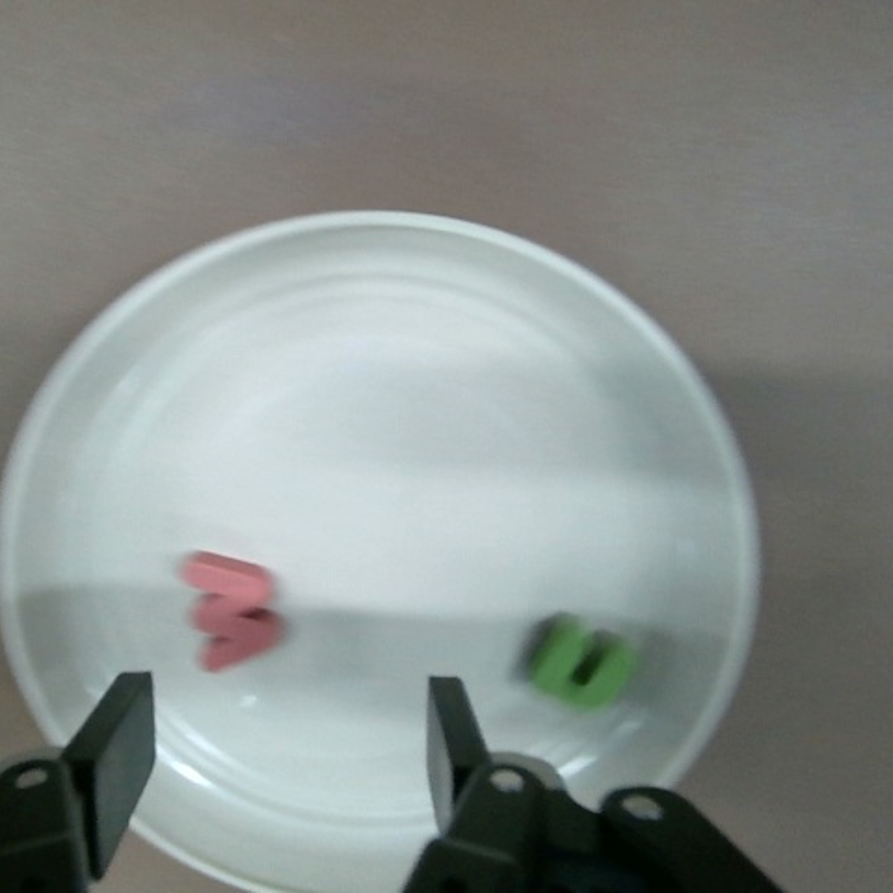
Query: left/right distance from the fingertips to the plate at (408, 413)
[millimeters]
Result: right 30mm
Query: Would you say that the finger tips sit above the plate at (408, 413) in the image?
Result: no
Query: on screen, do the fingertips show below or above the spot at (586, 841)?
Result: above
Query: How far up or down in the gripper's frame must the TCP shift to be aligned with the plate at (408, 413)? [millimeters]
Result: up 65mm
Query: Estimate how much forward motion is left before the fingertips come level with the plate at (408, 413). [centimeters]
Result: 4cm
